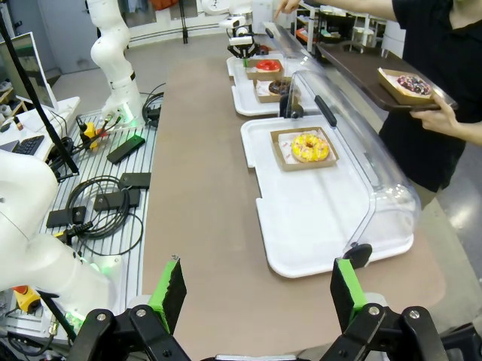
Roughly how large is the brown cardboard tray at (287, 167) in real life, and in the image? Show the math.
Physical size ≈ 15.3 cm
Edge pixels: (274, 151), (333, 145)
Size in pixels = √((333 - 274)² + (151 - 145)²) = 59 px
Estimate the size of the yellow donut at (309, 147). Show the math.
Physical size ≈ 9.3 cm
Edge pixels: (291, 147), (328, 147)
Size in pixels = 328 - 291 = 37 px
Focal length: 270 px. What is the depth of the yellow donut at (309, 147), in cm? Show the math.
Depth = focal length · physical size / size in pixels = 270 · 9.3 / 37 = 67.9 cm
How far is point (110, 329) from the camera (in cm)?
8.3
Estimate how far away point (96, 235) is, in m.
0.701
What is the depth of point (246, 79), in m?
0.957
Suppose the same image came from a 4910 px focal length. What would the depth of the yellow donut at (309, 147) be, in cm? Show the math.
Depth = focal length · physical size / size in pixels = 4910 · 9.3 / 37 = 1234.1 cm
